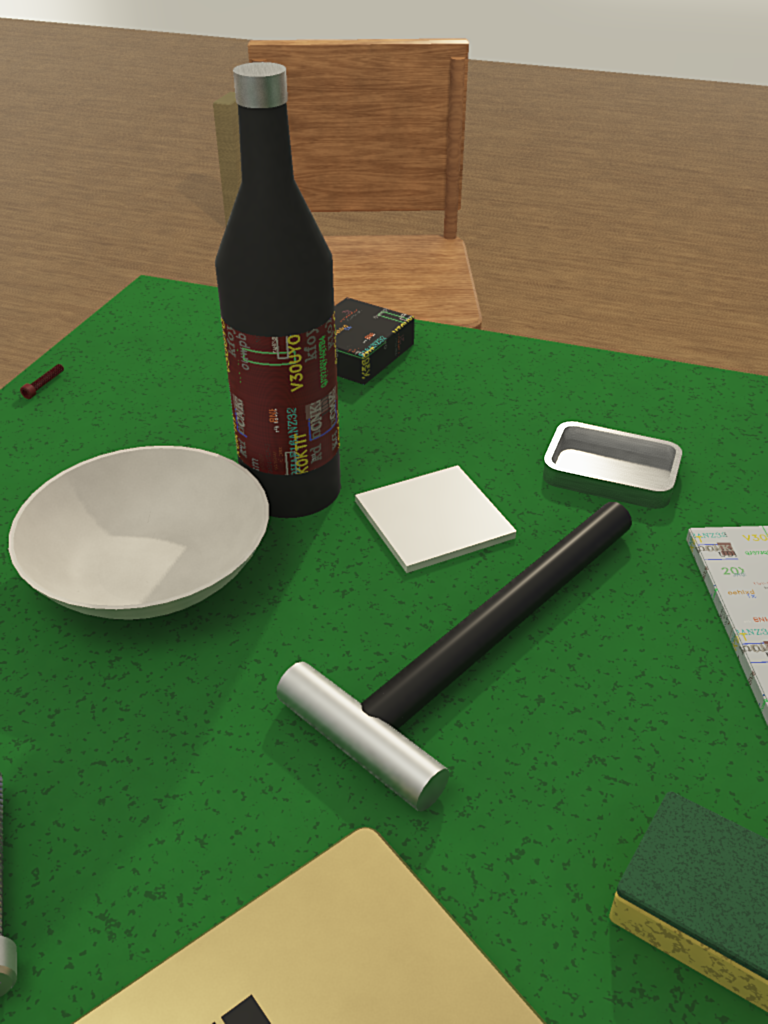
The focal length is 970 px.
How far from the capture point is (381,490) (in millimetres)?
728

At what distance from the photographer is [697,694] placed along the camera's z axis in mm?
583

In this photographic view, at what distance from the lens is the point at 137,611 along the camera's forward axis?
583mm

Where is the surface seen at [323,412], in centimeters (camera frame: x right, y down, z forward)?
(-4.2, -6.9, 67.1)

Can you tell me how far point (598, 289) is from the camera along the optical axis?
2.906 m

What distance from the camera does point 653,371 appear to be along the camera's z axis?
876 millimetres

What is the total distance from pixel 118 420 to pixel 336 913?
1.593 ft

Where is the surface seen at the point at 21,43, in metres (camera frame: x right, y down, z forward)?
(-1.936, -2.502, 5.168)

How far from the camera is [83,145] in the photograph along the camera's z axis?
3908 mm

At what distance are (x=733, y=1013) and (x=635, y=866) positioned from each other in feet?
0.241

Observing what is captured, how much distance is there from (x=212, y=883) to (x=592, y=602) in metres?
0.302

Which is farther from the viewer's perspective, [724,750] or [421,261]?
[421,261]

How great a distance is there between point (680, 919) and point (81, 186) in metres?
3.631

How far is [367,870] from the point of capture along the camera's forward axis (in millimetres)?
480

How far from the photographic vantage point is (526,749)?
55.2 centimetres

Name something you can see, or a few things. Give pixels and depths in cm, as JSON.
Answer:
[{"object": "tray", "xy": [612, 465], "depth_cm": 75.9}, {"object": "bowl", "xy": [139, 531], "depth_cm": 69.5}]

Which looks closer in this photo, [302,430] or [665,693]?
[665,693]

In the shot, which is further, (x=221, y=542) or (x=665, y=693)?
(x=221, y=542)
